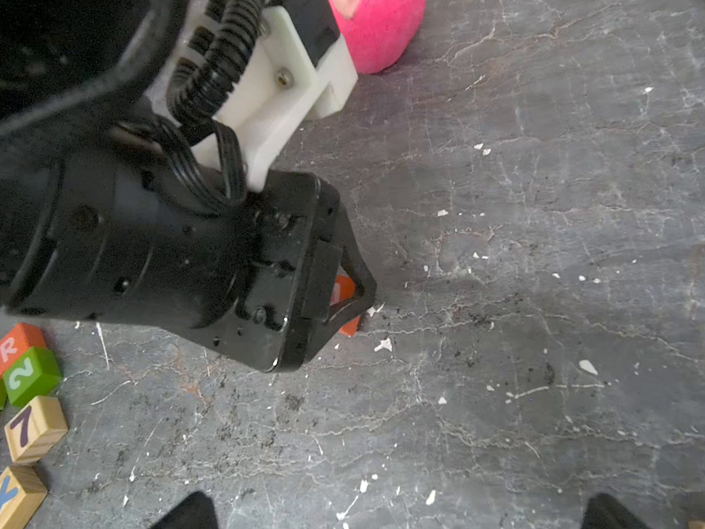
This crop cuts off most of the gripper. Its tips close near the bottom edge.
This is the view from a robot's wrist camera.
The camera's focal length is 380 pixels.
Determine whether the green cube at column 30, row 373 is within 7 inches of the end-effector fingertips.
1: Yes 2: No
2
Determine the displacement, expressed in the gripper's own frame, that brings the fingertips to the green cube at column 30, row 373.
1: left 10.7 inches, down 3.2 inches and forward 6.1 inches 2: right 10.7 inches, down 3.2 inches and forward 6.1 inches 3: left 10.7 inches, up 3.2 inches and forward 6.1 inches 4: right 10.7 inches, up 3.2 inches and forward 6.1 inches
1
